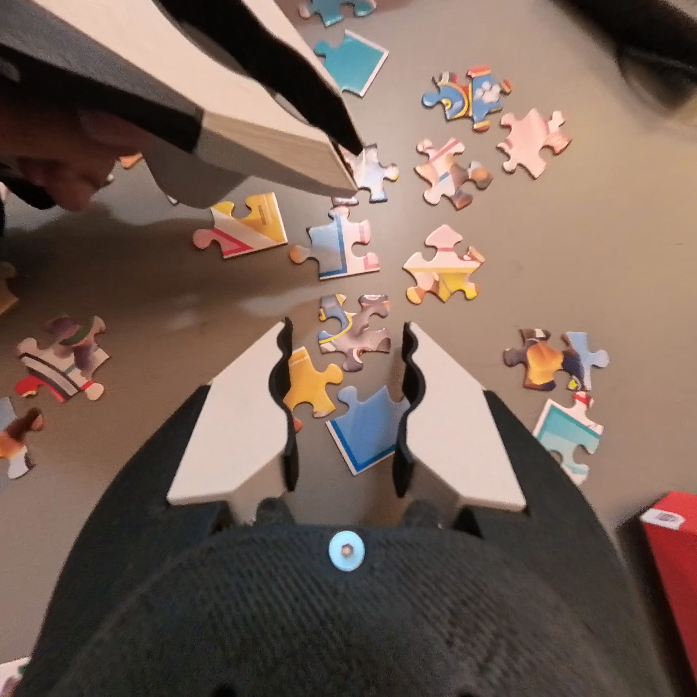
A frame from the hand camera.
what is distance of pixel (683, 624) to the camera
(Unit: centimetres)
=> 13 centimetres.
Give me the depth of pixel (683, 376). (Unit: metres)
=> The camera is 0.17 metres from pixel (683, 376).
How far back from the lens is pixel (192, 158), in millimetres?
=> 102 millimetres, roughly.
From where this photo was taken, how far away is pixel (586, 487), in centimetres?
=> 16 centimetres, roughly.
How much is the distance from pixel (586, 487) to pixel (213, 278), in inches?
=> Approximately 9 inches.
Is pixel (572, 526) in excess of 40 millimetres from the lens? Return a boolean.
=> true
